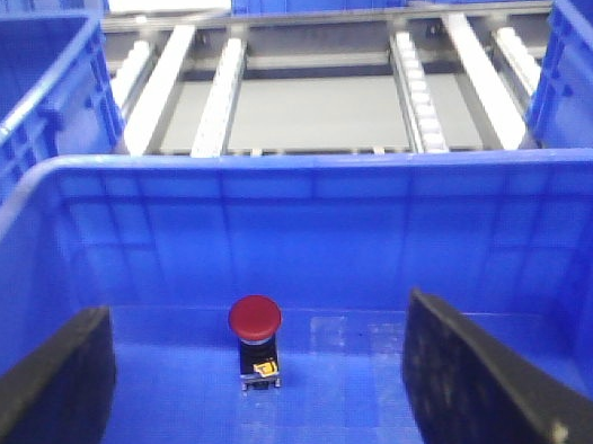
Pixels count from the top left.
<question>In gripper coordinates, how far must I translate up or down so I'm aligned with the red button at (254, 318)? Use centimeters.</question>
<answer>down by 15</answer>
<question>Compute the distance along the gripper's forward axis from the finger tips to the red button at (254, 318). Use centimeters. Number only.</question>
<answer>24</answer>
